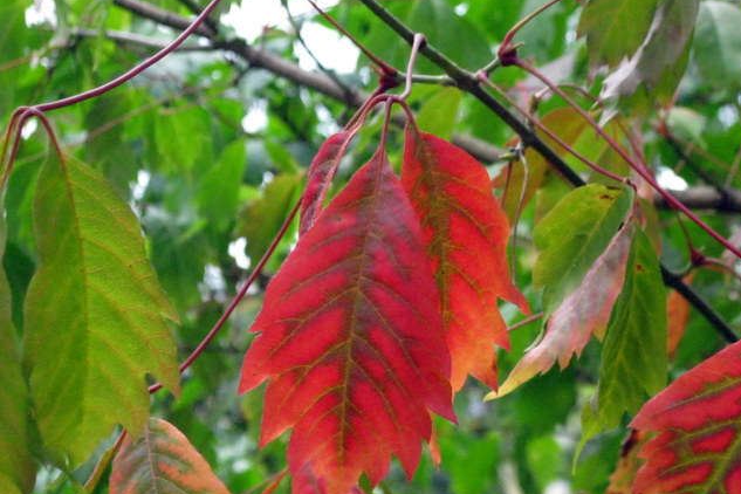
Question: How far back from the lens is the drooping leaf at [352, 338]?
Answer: about 397 mm

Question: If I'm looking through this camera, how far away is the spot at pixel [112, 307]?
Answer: about 401 mm

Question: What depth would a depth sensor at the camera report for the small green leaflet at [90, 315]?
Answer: about 399 mm

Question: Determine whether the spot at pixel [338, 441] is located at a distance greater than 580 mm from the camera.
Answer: nope

